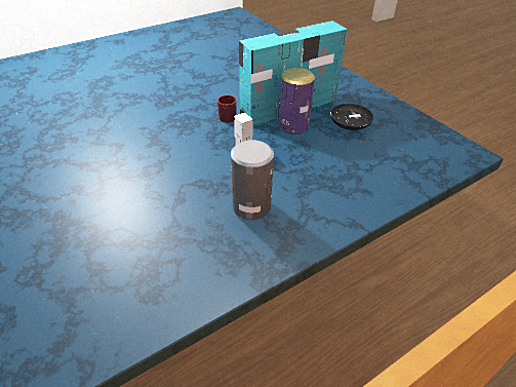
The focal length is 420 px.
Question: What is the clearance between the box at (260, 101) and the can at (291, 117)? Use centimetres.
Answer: 1 centimeter

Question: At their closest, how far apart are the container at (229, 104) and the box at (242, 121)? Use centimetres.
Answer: 8 centimeters

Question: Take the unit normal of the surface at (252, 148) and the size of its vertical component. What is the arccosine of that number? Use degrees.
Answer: 0°

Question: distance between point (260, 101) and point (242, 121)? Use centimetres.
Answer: 11 centimeters

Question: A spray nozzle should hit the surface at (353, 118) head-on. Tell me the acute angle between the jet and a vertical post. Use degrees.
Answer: 0°

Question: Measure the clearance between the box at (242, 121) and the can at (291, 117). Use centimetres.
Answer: 9 centimeters

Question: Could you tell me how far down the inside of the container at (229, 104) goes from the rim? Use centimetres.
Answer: 4 centimeters

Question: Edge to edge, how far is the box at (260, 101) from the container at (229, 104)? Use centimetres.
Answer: 1 centimeter

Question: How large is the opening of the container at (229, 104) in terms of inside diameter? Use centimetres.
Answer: 4 centimeters

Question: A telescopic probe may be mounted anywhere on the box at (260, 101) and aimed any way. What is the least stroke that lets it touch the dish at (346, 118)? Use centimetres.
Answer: 4 centimeters

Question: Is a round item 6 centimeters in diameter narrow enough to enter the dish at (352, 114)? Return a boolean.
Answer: true

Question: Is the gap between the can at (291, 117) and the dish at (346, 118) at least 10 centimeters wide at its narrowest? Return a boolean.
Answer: false

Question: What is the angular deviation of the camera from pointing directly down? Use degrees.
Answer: 47°

